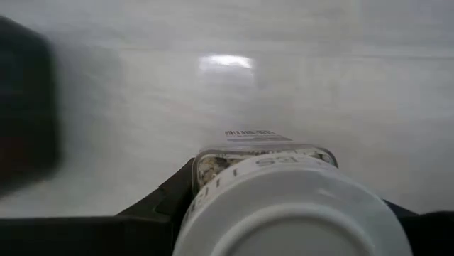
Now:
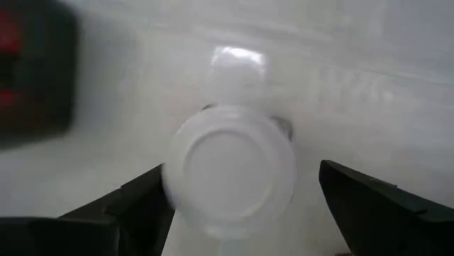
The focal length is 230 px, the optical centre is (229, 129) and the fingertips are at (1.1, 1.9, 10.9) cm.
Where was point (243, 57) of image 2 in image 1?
[231, 64]
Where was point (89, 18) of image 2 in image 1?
[64, 46]
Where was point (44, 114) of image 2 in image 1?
[25, 158]
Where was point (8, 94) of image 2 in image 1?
out of view
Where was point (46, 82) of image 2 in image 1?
[23, 121]
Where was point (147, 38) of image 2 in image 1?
[130, 60]
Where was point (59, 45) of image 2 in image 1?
[35, 78]
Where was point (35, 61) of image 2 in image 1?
[7, 100]
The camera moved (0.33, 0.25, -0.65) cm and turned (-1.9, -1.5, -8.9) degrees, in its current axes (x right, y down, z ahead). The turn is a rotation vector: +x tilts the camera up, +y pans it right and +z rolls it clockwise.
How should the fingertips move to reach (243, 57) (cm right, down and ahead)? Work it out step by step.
In image 1: (231, 64)
Lens distortion: small
With the camera's turn undone = (231, 64) rotated by (1.9, 1.5, 8.9) degrees = (248, 57)
Disparity in x = 248 − 243 = 5 px, too small to triangulate
Estimated depth ≈ 17.8 cm
Right of the camera = (x − centre x) × depth ÷ focal length = (243 − 229) × 17.8 ÷ 230 = 1.1 cm
Down from the camera = (y − centre y) × depth ÷ focal length = (57 − 129) × 17.8 ÷ 230 = -5.6 cm
Offset = (right, down, depth) − fingertips = (1.1, -5.6, 17.8) − (1.1, 1.9, 10.9) = (0.0, -7.5, 6.9) cm
Is that point where the fingertips would close? no
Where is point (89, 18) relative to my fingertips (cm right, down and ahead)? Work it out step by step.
In image 1: (64, 46)
Lens distortion: small
With the camera's turn undone = (64, 46) rotated by (1.9, 1.5, 8.9) degrees = (86, 15)
Disparity in x = 86 − 89 = -3 px, too small to triangulate
Estimated depth ≈ 19.8 cm
Right of the camera ≈ -12.3 cm
Down from the camera ≈ -9.7 cm
Offset = (right, down, depth) − fingertips = (-12.3, -9.7, 19.8) − (1.1, 1.9, 10.9) = (-13.4, -11.6, 8.9) cm
Is that point where the fingertips would close? no
